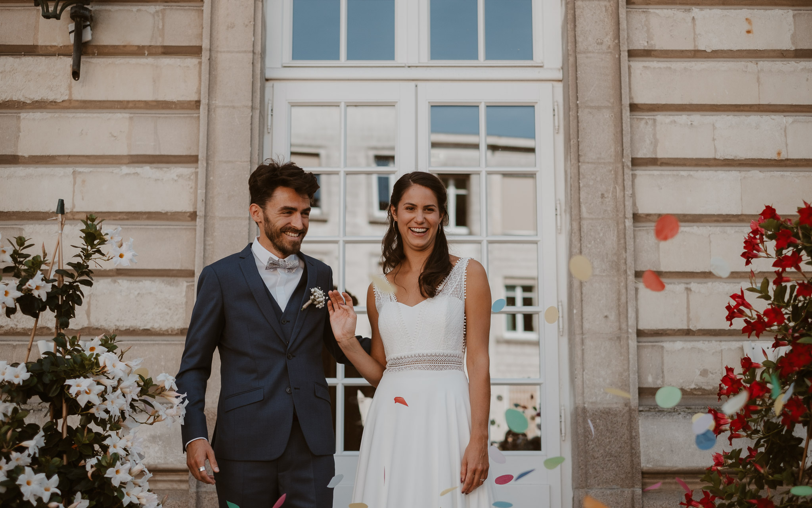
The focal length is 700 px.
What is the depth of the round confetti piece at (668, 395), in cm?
319.3
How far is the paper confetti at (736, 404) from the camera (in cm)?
227.5
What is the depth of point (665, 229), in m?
3.84
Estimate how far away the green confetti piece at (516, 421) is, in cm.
309.0
